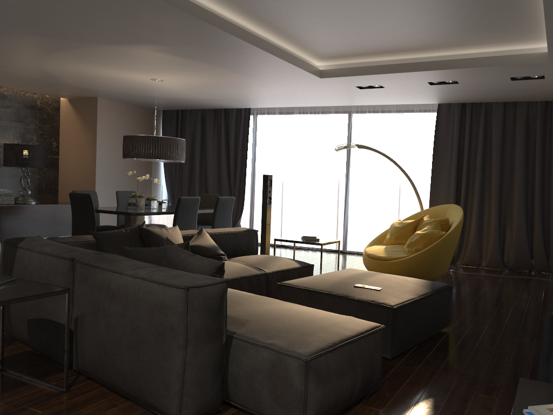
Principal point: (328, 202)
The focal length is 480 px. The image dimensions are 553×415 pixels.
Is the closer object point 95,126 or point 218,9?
point 218,9

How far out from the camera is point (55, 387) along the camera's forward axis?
8.46 feet

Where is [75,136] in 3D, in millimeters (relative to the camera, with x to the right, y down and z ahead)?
(-4397, -1153, 8262)

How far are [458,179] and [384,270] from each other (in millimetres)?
2656

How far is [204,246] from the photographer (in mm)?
4242

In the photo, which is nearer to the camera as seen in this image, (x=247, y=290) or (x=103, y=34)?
(x=247, y=290)

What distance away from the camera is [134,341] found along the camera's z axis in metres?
2.34

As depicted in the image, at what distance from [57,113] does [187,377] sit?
7.82m

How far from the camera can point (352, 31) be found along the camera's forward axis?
464 centimetres

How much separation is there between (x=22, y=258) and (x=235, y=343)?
1786mm

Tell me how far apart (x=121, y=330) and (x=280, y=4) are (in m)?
2.91

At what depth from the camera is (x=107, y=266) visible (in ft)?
8.62

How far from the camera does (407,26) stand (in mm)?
4440

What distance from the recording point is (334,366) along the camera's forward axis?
229cm

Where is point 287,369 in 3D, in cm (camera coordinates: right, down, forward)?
(-19, 77, 220)

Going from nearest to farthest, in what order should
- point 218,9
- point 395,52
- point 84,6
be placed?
point 84,6 < point 218,9 < point 395,52

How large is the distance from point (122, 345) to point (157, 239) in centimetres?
166

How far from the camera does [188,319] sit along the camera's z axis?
2194 millimetres

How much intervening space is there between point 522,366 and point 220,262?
2158 mm

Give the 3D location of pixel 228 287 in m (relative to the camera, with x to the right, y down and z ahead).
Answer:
(-0.80, 0.68, 3.79)

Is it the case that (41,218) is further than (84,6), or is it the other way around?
(41,218)

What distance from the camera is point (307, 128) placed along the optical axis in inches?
337

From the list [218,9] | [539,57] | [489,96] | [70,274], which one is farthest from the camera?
[489,96]
